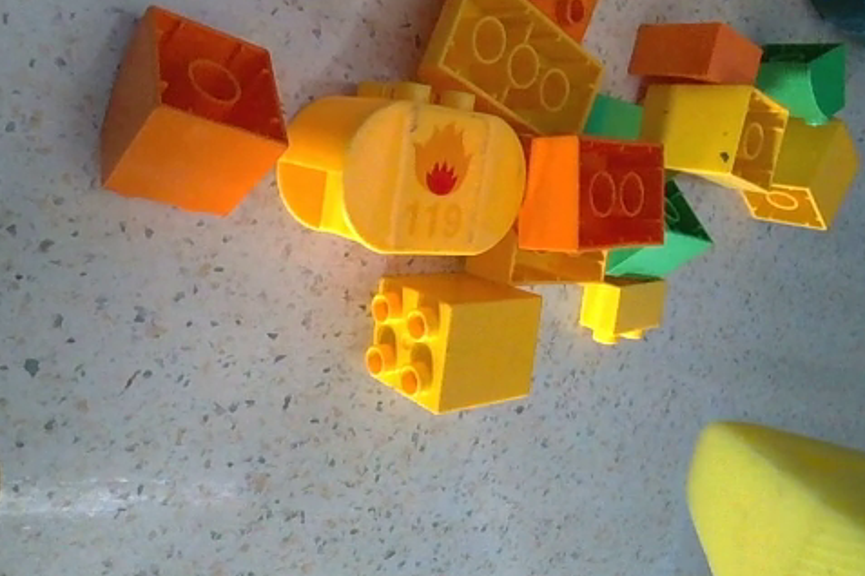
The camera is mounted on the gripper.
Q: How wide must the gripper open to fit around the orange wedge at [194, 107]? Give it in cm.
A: roughly 4.1 cm
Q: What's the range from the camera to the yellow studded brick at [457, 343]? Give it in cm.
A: roughly 19.4 cm
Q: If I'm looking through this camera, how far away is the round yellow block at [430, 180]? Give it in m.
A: roughly 0.179 m
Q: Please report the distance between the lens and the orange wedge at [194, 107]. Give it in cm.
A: roughly 15.4 cm
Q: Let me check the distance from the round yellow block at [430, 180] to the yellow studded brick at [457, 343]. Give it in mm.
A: roughly 48 mm
